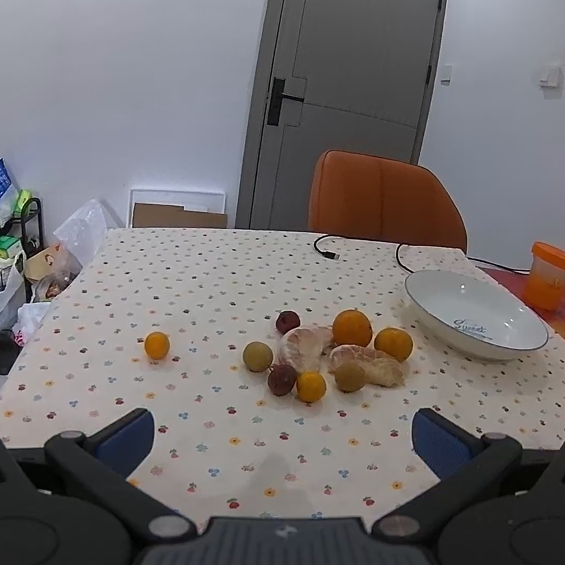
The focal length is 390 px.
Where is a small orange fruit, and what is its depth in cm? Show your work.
Location: (352, 326)
Opposite edges: (332, 326), (371, 328)
Span in the image = sqrt((371 - 332)**2 + (328 - 326)**2) = 39 px
Physical span ~ 4.0 cm
Depth = focal length * physical span / span in the image = 390 * 4.0 / 39 = 40.0 cm
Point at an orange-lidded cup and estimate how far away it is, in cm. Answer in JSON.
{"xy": [551, 269], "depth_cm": 59.1}
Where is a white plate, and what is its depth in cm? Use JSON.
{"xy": [478, 317], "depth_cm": 51.5}
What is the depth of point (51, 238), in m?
1.726
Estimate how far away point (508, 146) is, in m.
1.218
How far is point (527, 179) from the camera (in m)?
1.146
